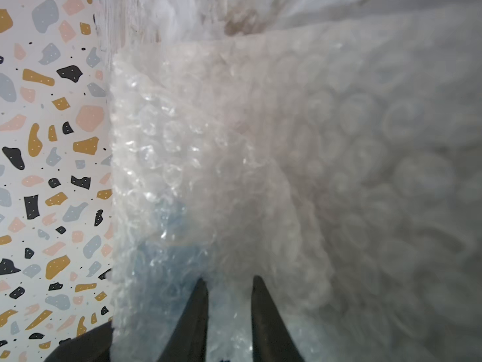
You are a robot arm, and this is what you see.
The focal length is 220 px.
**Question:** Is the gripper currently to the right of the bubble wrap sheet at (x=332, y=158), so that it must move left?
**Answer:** No.

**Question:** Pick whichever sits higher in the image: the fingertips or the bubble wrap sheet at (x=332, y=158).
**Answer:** The bubble wrap sheet at (x=332, y=158).

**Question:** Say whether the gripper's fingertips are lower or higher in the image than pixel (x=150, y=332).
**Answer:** Higher.

